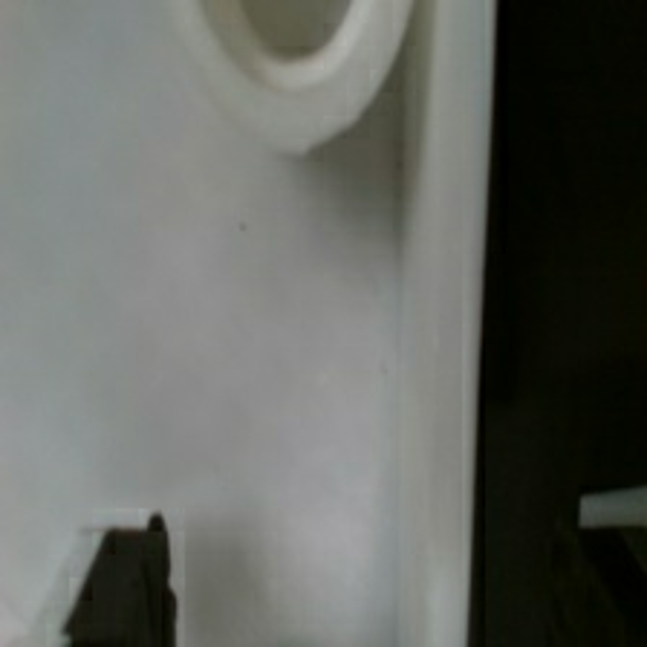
(1) Is the gap between the camera and the tabletop at <232, 348> smaller than 0.2 m? (yes/no)
Solution: yes
(2) Between the point at <374, 561> and the tabletop at <232, 348>, how far is it? Reply in plain English.
Solution: Around 0.041 m, point to point.
(3) I need the actual distance from the point at <15, 220> to the point at <512, 535>, not the on-screen one. Reply in plain English.
Solution: ~0.109 m
